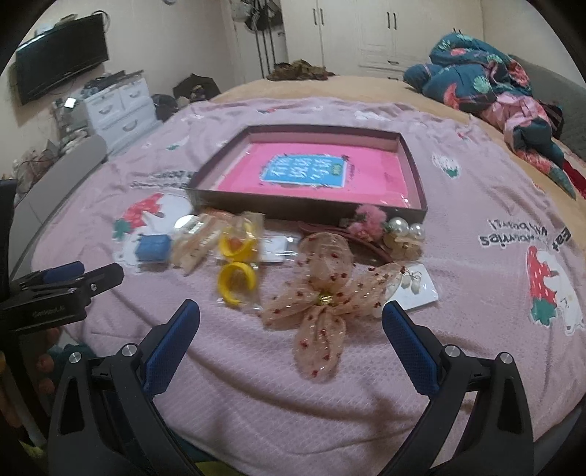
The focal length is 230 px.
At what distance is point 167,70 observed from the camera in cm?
154.5

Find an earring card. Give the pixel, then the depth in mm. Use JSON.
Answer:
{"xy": [416, 289], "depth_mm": 174}

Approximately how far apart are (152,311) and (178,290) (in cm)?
3.7

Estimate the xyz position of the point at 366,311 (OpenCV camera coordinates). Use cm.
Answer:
(5.3, 4.9, 14.6)

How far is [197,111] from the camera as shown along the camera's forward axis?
690 mm

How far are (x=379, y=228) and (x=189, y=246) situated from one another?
0.635ft

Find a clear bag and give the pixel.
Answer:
(237, 264)

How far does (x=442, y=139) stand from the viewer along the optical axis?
1.269 feet

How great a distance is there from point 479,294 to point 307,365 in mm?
182

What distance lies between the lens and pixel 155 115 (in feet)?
4.166

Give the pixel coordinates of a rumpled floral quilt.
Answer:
[487,81]

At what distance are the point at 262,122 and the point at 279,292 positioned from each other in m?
0.452

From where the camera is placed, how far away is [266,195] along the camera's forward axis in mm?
245

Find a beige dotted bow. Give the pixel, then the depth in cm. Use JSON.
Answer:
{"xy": [322, 297], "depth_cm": 17.0}

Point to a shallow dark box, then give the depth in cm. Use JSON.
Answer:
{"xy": [410, 157], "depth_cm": 28.9}

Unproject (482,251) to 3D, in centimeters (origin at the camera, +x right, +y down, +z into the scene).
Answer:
(22.6, 1.3, 19.5)

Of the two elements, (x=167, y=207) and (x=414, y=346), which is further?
(x=167, y=207)

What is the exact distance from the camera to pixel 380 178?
31.1 cm

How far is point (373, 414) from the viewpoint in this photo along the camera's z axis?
0.112m

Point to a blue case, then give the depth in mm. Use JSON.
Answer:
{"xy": [153, 248], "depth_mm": 221}

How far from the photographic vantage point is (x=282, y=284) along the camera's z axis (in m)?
0.202

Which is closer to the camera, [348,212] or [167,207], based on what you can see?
[348,212]
